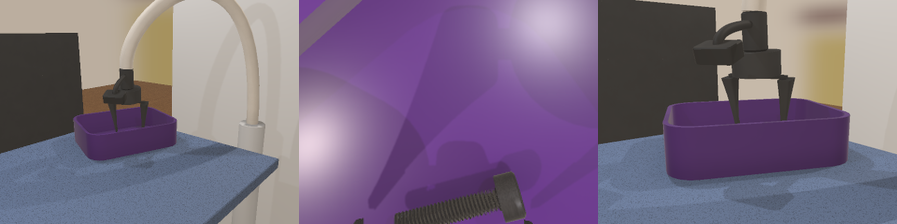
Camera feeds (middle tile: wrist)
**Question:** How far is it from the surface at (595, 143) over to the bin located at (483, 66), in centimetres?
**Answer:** Roughly 7.2 cm.

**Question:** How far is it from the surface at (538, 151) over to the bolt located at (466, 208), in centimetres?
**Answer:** Roughly 4.7 cm.

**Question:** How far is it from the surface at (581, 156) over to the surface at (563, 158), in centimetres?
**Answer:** Roughly 0.9 cm.

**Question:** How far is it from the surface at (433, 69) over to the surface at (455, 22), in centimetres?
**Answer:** Roughly 2.4 cm.

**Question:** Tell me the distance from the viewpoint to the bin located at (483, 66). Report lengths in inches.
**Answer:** Roughly 6.2 in.

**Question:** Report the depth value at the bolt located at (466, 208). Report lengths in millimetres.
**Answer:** Roughly 171 mm.

